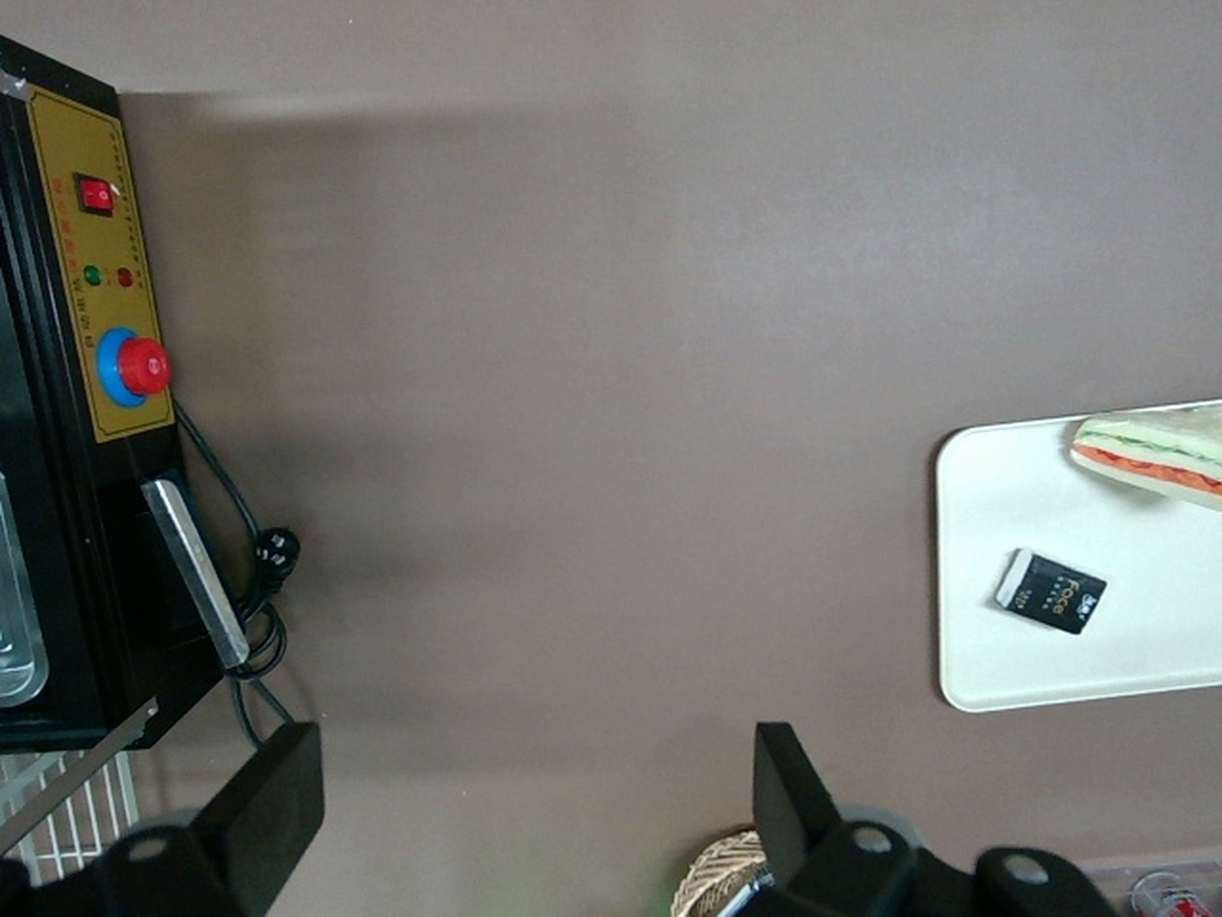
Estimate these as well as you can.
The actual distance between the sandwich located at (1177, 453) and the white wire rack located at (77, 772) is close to 76.3 centimeters.
